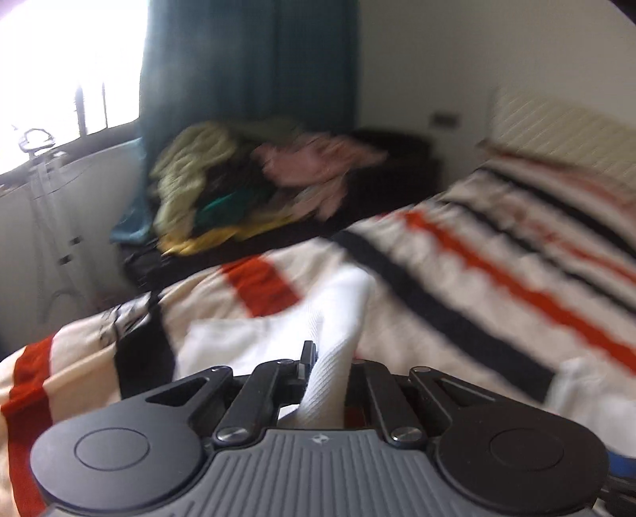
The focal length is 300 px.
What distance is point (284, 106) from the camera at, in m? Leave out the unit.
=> 1.483
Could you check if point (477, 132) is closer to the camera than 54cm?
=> no
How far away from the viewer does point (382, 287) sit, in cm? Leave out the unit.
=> 42.8
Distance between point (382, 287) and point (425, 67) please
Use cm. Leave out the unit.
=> 155.8
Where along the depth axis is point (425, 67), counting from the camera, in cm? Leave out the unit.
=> 129.0
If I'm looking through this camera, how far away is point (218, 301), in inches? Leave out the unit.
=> 15.3
